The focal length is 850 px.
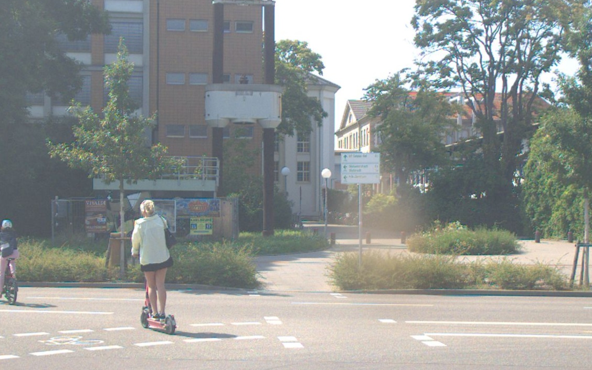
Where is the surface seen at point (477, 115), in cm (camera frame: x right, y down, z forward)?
(1153, -417, 5405)

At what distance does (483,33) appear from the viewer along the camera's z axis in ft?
175

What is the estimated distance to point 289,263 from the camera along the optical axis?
1082 inches

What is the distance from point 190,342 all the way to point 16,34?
26.8m

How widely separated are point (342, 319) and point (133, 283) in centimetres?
871

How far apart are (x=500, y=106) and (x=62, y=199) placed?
2682cm

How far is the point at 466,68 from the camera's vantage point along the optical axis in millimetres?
55212

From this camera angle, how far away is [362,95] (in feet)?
203

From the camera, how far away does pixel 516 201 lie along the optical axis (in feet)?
173

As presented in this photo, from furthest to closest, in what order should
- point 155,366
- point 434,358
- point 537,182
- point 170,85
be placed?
point 170,85 > point 537,182 > point 434,358 > point 155,366

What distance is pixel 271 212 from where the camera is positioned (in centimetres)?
3961

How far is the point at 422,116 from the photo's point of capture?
5815 cm

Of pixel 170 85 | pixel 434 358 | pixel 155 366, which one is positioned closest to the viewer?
pixel 155 366

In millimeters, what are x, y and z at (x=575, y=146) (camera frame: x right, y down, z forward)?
(6820, -886, 20770)

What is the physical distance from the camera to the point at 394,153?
62.1m

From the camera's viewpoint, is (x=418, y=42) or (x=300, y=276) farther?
(x=418, y=42)

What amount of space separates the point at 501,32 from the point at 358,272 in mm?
31931

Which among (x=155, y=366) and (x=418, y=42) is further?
(x=418, y=42)

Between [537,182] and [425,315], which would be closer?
[425,315]

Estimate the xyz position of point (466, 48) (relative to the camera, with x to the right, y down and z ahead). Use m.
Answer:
(11.01, -8.39, 55.07)

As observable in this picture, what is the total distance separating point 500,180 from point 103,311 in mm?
40370

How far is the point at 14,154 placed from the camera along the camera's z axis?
33999 mm

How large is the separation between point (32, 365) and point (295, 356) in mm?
3021
